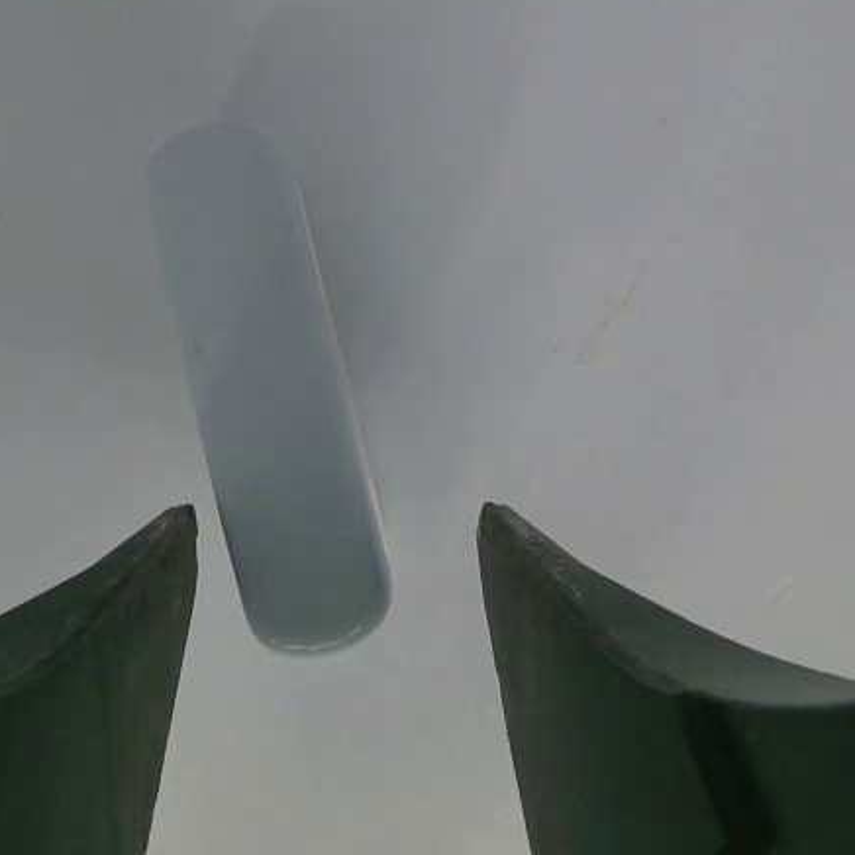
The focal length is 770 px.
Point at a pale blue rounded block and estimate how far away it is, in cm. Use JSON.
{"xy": [271, 428], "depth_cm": 14.1}
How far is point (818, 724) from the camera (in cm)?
4.4
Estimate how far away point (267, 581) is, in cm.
14.1
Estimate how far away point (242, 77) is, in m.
0.17
